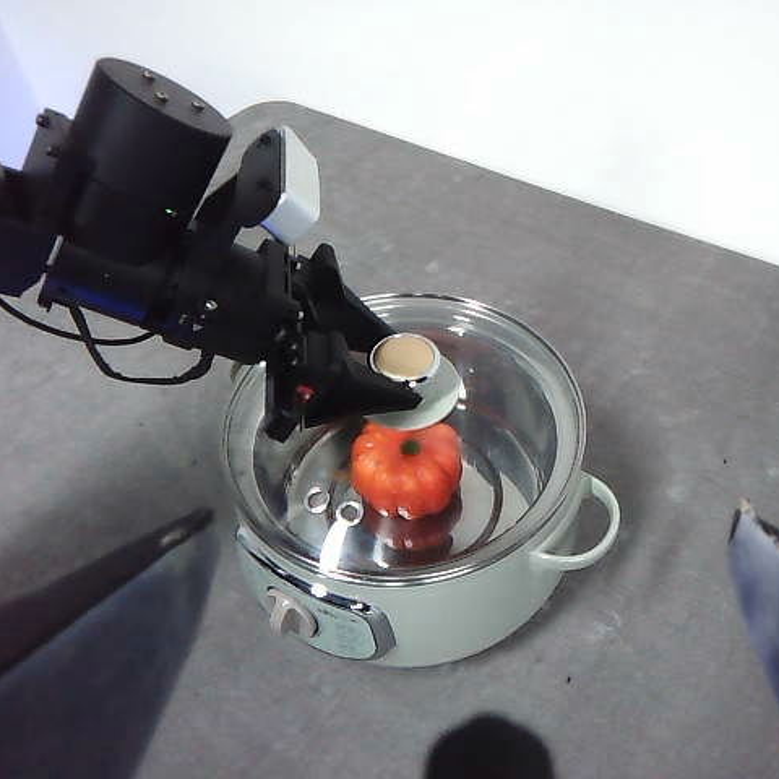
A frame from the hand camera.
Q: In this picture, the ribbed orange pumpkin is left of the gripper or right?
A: Left.
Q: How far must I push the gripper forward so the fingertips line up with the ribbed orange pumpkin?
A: 34.1 cm.
